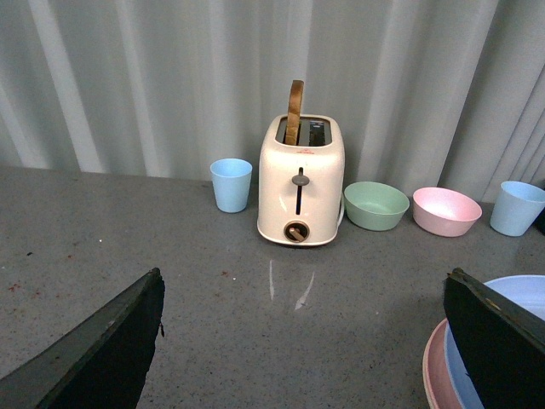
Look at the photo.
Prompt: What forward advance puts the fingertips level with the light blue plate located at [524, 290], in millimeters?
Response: 181 mm

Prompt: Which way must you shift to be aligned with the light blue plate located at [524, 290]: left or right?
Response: Right

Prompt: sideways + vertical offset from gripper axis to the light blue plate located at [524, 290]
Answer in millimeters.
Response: Right 252 mm, down 176 mm

